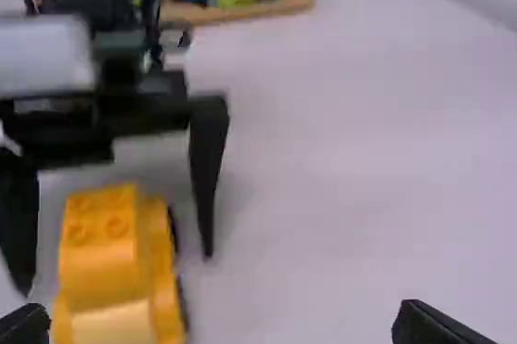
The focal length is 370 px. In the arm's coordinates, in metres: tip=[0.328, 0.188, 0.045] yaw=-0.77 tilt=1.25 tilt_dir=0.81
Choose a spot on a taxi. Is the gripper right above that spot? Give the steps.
Taxi: at (112, 282)
Spot straight below the gripper: below the image
Error right in the image ≈ -0.048 m
Error up in the image ≈ 0.038 m
Image right, in the arm's axes = (cos(yaw), sin(yaw)) = (cos(-0.77), sin(-0.77)) = (0.718, -0.696)
Image up, in the arm's axes = (-sin(yaw), cos(yaw)) = (0.696, 0.718)
Move = error right · image right + error up · image up = -0.048 · (0.718, -0.696) + 0.038 · (0.696, 0.718) = (-0.008, 0.061) m
New position = tip + move = (0.328, 0.188) + (-0.008, 0.061) = (0.320, 0.249) m
Length of the move = √((-0.008)² + 0.061²) = 0.062 m
Lined up (within 0.02 m)? 0.062 ≥ 0.02, so no
